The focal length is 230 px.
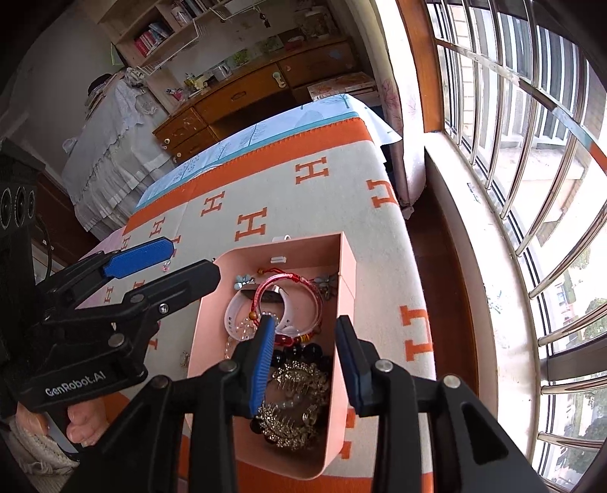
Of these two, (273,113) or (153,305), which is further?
(273,113)

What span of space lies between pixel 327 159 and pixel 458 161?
2.103 ft

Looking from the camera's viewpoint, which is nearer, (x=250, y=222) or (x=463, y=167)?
(x=250, y=222)

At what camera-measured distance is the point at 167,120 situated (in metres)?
0.962

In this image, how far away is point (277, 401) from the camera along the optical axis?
0.165 meters

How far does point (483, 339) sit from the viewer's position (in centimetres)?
45.0

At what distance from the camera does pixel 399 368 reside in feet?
0.237

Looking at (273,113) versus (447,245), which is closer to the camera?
(447,245)

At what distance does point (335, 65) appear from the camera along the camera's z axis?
751mm

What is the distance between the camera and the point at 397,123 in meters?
0.582

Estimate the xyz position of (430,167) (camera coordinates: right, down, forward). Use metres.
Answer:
(0.470, -0.348, 0.720)

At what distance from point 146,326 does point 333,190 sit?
0.239 meters

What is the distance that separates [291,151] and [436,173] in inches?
23.59

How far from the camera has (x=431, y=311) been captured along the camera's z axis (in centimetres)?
70.6

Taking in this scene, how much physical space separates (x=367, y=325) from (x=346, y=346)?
3.74 inches

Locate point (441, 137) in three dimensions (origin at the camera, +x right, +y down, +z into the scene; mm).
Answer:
(541, -488, 707)

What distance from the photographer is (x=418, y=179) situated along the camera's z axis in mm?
791
